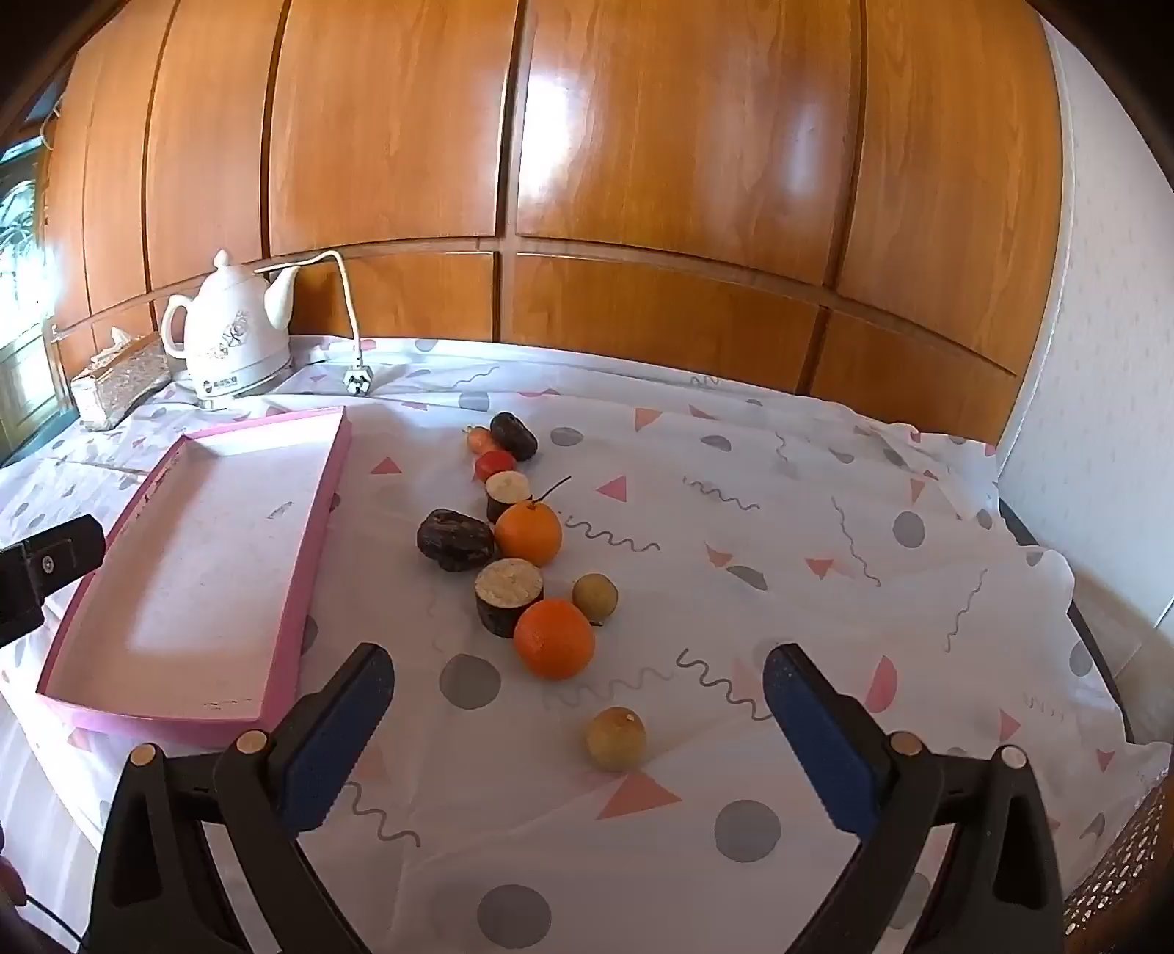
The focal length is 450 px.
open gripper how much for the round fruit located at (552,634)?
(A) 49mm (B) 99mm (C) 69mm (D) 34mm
D
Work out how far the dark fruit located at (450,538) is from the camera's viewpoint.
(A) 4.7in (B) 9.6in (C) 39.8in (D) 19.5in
B
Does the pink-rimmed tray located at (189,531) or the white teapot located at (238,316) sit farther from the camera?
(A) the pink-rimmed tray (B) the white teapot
B
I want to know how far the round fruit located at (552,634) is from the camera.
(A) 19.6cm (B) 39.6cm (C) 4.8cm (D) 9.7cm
A
